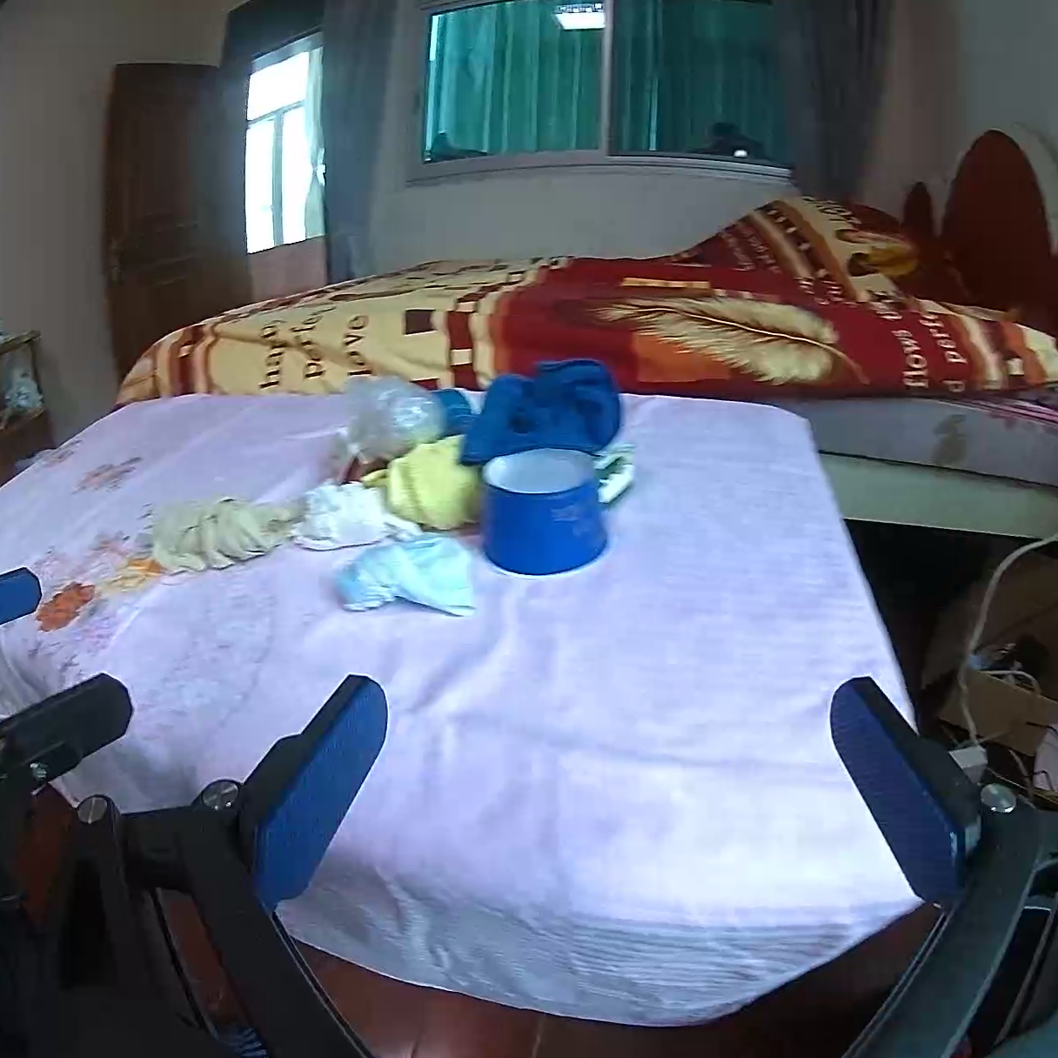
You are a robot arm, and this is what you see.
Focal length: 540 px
1. Which is the closer of the two, the blue cup seen at (x=540, y=505) or the blue cloth seen at (x=569, y=404)?
blue cup
2. Now determine: the light blue face mask or the yellow cloth seen at (x=429, y=486), which is farther from the camera?
yellow cloth
3. Quick check: width of the blue cup seen at (x=540, y=505)? Answer in cm. Just the number.
6.9
